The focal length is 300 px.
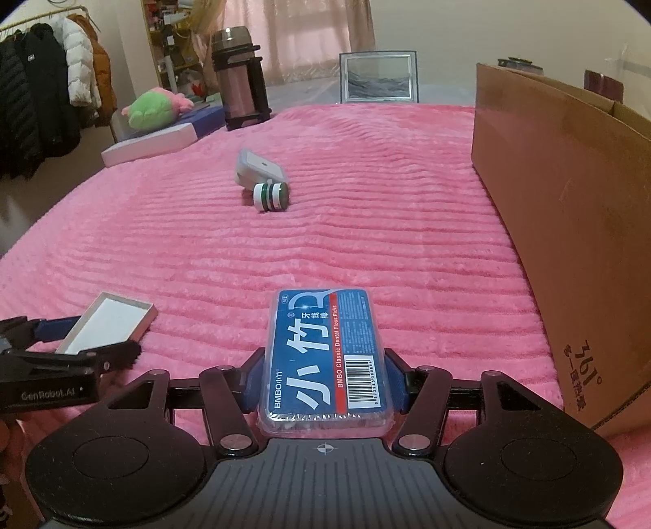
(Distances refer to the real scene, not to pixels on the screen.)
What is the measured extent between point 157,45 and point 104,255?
200.5 cm

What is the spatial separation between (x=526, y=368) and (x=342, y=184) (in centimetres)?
26.4

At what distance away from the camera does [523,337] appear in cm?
15.3

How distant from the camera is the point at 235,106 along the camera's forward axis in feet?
2.161

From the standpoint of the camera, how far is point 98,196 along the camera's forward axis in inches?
20.11

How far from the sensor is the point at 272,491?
4.4 cm

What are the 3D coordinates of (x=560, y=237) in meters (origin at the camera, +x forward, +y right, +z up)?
(0.131, 0.132, 0.024)

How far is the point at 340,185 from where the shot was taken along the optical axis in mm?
328

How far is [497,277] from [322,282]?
12.7 centimetres

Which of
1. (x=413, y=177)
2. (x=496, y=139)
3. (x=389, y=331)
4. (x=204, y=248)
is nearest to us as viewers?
(x=389, y=331)

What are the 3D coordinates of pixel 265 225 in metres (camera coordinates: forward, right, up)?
(0.292, -0.056, 0.054)

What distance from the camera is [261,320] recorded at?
0.639 feet

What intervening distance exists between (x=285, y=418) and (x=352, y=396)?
0.025 meters

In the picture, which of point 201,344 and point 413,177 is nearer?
point 201,344

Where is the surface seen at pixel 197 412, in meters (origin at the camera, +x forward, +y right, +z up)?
(0.134, -0.064, -0.066)

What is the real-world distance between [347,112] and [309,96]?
47.2 cm

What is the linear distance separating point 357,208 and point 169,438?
0.871 feet

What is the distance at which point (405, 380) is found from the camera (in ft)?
0.310

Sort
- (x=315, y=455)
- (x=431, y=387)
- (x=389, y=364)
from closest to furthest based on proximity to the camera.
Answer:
(x=315, y=455)
(x=431, y=387)
(x=389, y=364)

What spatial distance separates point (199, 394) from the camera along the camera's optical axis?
3.18 inches

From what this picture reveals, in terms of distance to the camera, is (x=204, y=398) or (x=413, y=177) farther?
(x=413, y=177)

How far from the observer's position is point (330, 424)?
0.094 meters

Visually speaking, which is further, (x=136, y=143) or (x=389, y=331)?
(x=136, y=143)
